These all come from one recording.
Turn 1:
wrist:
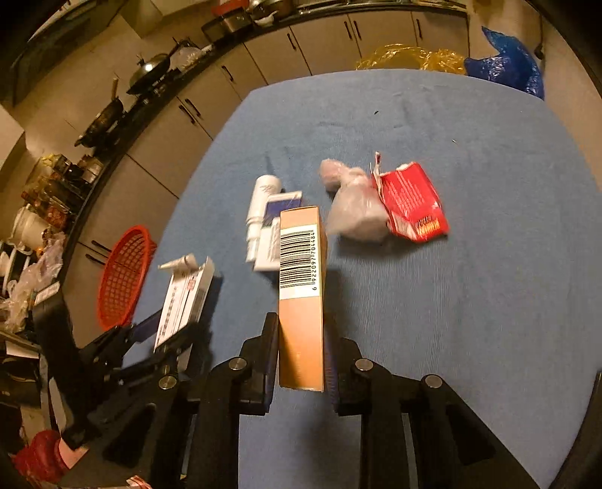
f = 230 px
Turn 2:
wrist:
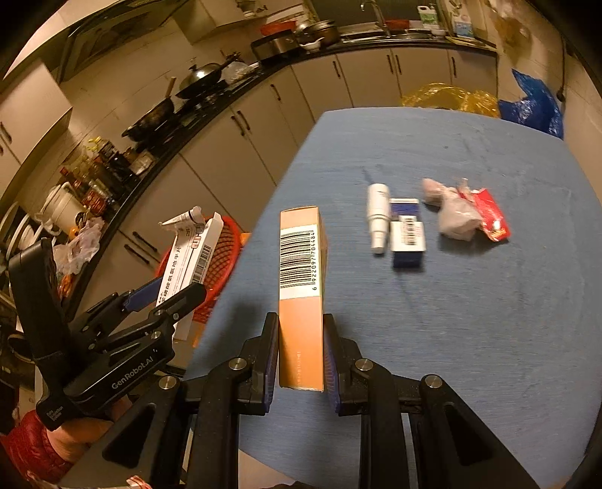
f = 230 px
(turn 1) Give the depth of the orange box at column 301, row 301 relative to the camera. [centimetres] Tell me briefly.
Approximately 11.7 cm.
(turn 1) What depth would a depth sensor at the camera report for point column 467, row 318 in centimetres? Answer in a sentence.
It's 14.5 cm away.
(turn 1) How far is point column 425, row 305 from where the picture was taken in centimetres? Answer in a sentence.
I'd estimate 16.4 cm.
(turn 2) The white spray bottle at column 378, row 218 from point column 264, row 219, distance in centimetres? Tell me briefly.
Looks like 18.3 cm.
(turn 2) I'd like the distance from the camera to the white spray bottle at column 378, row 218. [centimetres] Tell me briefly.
Approximately 26.2 cm.
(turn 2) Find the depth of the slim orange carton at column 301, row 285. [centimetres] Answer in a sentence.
It's 12.0 cm away.
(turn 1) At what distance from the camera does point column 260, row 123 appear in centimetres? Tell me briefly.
Approximately 35.3 cm.
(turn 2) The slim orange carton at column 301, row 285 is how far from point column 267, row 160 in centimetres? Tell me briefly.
131.4 cm
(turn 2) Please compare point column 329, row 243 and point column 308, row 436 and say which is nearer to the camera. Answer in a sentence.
Point column 308, row 436 is the nearer one.
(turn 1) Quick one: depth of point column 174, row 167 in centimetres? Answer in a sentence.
I'd estimate 90.5 cm.
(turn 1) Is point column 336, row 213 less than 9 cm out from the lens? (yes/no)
no
